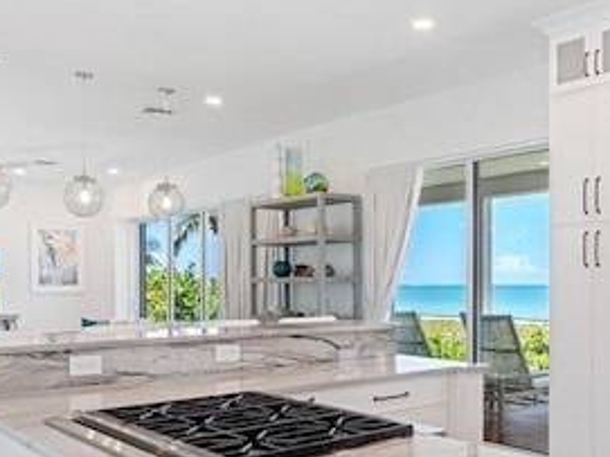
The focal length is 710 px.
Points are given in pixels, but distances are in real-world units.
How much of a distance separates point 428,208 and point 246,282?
243 centimetres

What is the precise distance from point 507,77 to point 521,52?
462 millimetres

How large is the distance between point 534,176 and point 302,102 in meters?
2.01

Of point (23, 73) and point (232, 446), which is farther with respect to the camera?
point (23, 73)

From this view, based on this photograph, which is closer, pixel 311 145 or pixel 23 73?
pixel 23 73

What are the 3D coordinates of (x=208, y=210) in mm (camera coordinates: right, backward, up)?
(-1063, -8501, 174)

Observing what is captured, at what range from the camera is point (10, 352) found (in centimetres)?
264

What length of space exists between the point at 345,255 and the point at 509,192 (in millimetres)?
1860

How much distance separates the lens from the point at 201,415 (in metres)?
2.07

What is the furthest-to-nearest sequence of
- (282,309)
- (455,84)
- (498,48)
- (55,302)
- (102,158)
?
(55,302)
(102,158)
(282,309)
(455,84)
(498,48)

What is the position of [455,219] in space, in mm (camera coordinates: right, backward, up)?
(1184, -5434, 62)

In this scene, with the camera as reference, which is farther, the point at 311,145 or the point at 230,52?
the point at 311,145

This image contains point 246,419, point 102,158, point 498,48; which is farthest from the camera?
point 102,158

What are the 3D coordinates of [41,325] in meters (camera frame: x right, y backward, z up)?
(-3.71, -10.79, -1.44)

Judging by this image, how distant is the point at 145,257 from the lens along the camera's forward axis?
1027 centimetres

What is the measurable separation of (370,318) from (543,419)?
71.3 inches

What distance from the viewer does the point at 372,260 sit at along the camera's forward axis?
6047 millimetres

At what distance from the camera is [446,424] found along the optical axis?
3296 millimetres

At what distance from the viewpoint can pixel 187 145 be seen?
7.81 meters

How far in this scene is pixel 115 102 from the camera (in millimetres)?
6074

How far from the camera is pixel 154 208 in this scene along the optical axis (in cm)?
540

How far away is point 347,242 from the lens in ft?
20.8

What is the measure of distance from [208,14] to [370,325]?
74.2 inches
